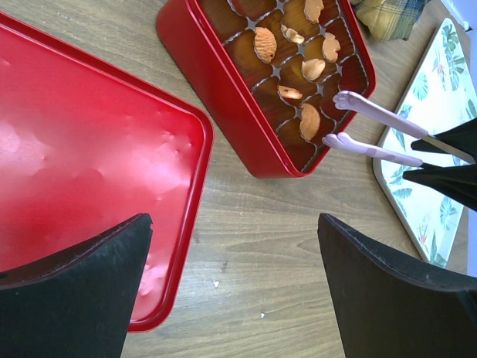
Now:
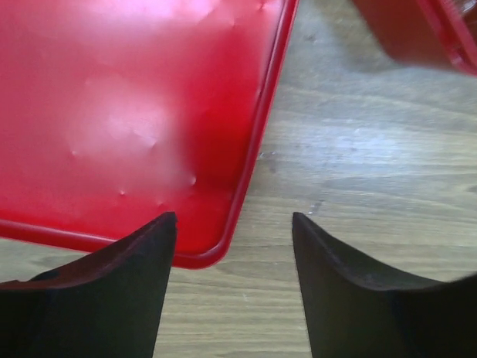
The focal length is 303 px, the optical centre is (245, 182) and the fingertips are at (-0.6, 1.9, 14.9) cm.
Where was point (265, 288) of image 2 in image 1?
[193, 347]
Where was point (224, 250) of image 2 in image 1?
[168, 309]
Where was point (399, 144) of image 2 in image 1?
[262, 220]
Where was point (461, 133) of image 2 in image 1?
[287, 213]
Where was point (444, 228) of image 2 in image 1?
[291, 272]
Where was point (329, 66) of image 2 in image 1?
[224, 176]
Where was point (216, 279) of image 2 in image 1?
[155, 347]
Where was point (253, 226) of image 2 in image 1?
[185, 287]
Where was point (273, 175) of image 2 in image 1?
[198, 244]
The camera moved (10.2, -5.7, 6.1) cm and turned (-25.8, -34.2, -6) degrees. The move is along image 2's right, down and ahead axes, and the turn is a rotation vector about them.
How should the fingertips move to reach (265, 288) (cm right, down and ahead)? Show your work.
In image 1: (193, 347)
Lens distortion: small
With the camera's turn undone = (193, 347) rotated by (25.8, 34.2, 6) degrees = (371, 203)
Shift in x = 371 - 265 = 106 px
Pixels from centre = 371 - 245 = 126 px
Depth = (focal length * move right - pixels from centre * move ahead) / shift = (303 * 10.2 - 126 * 6.1) / 106 = (3090.6 - 768.6) / 106 = 2322 / 106 = 21.9 cm
Right of the camera = (x - centre x) * depth / focal length = (265 - 245) * 21.9 / 303 = 1.4 cm
Down from the camera = (y - centre y) * depth / focal length = (288 - 182) * 21.9 / 303 = 7.7 cm
From the fingertips = (right, down, depth) - fingertips = (1.4, 7.7, 21.9) - (-0.6, 1.9, 14.9) = (2.0, 5.8, 7.0) cm
If I closed now, would that point be between the fingertips? no
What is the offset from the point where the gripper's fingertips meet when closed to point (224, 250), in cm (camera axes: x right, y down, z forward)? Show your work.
In image 1: (168, 309)
Lens distortion: small
With the camera's turn undone = (168, 309) rotated by (25.8, 34.2, 6) degrees = (351, 165)
Shift in x = 351 - 224 = 127 px
Pixels from centre = 351 - 245 = 106 px
Depth = (focal length * move right - pixels from centre * move ahead) / shift = (303 * 10.2 - 106 * 6.1) / 127 = (3090.6 - 646.6) / 127 = 2444 / 127 = 19.2 cm
Right of the camera = (x - centre x) * depth / focal length = (224 - 245) * 19.2 / 303 = -1.3 cm
Down from the camera = (y - centre y) * depth / focal length = (250 - 182) * 19.2 / 303 = 4.3 cm
From the fingertips = (right, down, depth) - fingertips = (-1.3, 4.3, 19.2) - (-0.6, 1.9, 14.9) = (-0.7, 2.4, 4.3) cm
If I closed now, would that point be between the fingertips? no
